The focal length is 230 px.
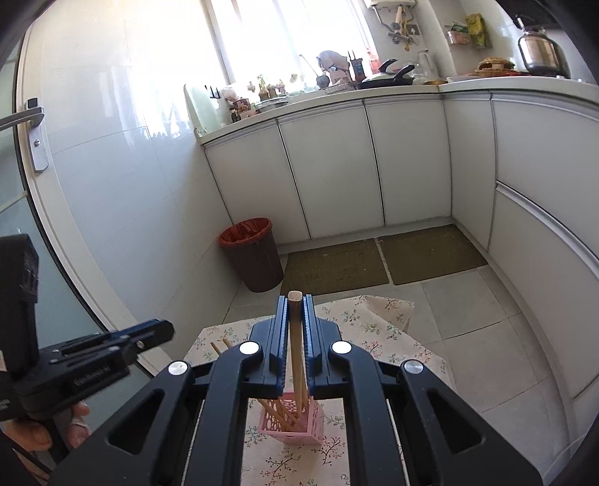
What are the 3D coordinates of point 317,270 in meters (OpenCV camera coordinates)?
(0.110, 0.120, 1.140)

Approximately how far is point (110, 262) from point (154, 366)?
0.30 meters

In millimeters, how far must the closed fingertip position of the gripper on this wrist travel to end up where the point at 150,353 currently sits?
533

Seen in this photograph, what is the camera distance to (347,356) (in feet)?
0.24

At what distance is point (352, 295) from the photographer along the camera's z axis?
3.050 feet

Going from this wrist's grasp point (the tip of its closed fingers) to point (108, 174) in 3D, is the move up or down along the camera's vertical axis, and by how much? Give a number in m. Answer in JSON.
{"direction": "up", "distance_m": 0.254}

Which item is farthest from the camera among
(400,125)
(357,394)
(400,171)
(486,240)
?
(400,171)

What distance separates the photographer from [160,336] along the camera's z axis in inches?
6.02

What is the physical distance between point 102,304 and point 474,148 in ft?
4.22

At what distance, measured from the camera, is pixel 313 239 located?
126.2 centimetres

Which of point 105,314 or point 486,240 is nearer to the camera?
point 105,314

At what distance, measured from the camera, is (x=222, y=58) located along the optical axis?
1.26 metres

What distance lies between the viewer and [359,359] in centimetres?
7.1

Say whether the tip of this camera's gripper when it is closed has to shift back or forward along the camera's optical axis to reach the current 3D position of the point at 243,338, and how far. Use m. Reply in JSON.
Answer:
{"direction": "forward", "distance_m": 0.405}

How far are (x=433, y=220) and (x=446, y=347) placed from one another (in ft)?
2.52

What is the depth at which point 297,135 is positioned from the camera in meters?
0.96

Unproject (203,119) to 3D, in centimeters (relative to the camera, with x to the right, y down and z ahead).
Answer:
(-48.1, -66.5, 100.5)

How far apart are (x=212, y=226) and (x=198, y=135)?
18.73 inches

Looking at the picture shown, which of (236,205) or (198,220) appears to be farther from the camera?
(236,205)

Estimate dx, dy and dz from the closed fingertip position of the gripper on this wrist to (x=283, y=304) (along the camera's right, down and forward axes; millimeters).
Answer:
(-7, -8, -19)

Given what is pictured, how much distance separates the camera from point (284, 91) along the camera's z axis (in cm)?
134.8

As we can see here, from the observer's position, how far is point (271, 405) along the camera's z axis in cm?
28.4

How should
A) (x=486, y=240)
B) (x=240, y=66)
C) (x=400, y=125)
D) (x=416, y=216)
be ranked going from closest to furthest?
(x=486, y=240), (x=400, y=125), (x=416, y=216), (x=240, y=66)

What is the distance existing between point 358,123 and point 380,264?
665 millimetres

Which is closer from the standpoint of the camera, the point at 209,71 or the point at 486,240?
the point at 486,240

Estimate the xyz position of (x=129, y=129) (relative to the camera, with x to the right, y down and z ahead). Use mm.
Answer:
(-572, -404, 565)

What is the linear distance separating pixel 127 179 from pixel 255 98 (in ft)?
3.89
